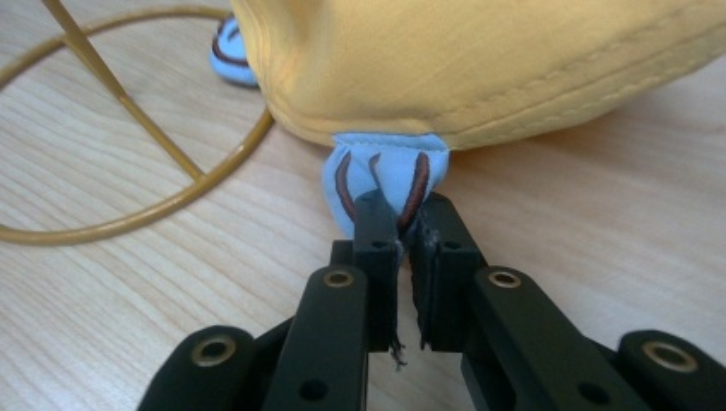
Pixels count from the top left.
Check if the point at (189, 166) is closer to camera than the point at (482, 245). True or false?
False
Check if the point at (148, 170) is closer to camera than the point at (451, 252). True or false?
False
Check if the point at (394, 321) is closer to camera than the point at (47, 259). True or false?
True
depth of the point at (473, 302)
Depth: 0.072 m.
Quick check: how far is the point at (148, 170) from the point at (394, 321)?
It's about 0.132 m.
